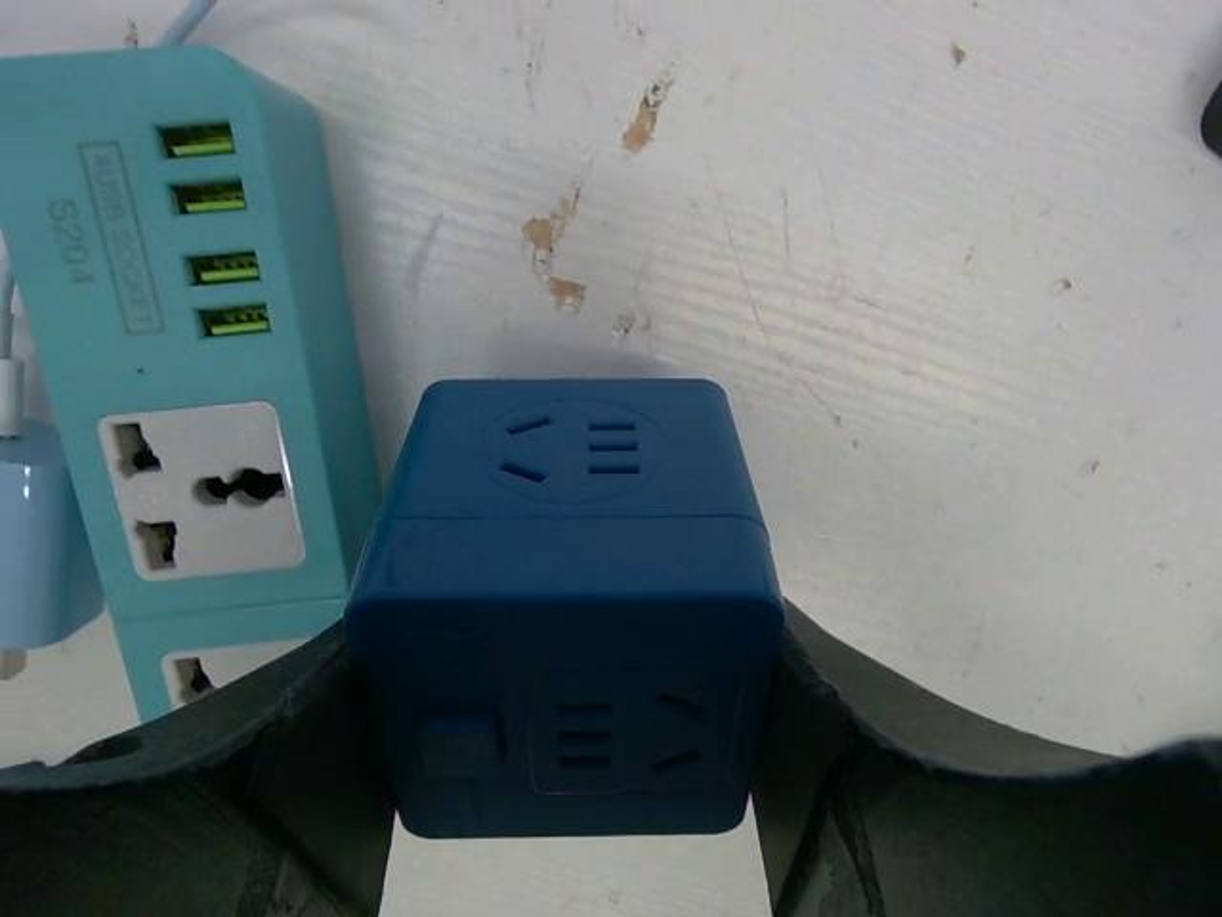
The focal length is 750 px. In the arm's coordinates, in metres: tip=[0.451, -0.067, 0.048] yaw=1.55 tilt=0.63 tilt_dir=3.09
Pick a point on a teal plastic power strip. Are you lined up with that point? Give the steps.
Teal plastic power strip: pixel (182, 365)
Going straight down, the gripper lands at: (582, 587)
Error right in the picture ≈ -0.076 m
Error up in the picture ≈ 0.043 m
Picture right, in the arm's axes = (cos(yaw), sin(yaw)) = (cos(1.55), sin(1.55)) = (0.021, 1.000)
Picture up, in the arm's axes = (-sin(yaw), cos(yaw)) = (-1.000, 0.021)
Move = error right × picture right + error up × picture up = -0.076 × (0.021, 1.000) + 0.043 × (-1.000, 0.021) = (-0.045, -0.075) m
New position = tip + move = (0.451, -0.067) + (-0.045, -0.075) = (0.406, -0.142) m
Length of the move = √((-0.045)² + (-0.075)²) = 0.087 m
Lined up (within 0.02 m)? 0.087 ≥ 0.02, so no
